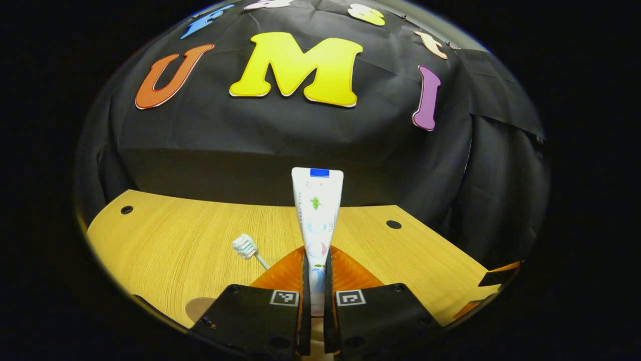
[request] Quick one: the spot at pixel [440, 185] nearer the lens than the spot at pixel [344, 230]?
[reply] nope
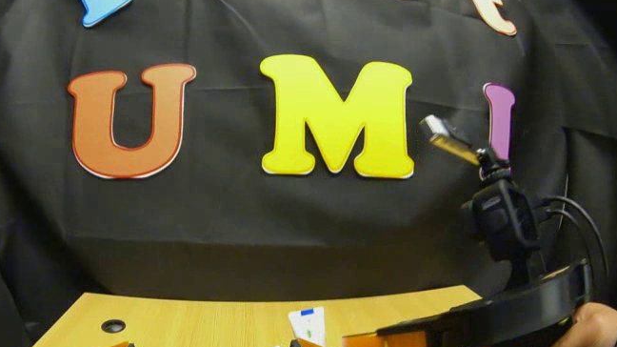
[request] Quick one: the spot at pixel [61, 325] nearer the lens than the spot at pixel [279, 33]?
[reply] yep
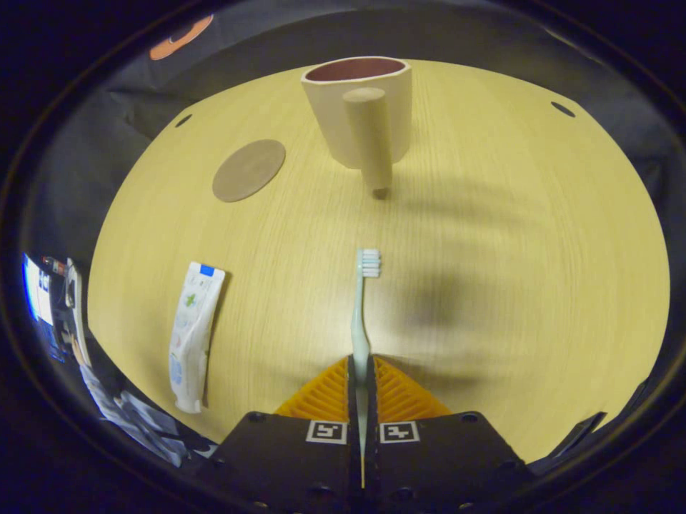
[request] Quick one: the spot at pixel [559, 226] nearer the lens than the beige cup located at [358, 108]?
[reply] nope
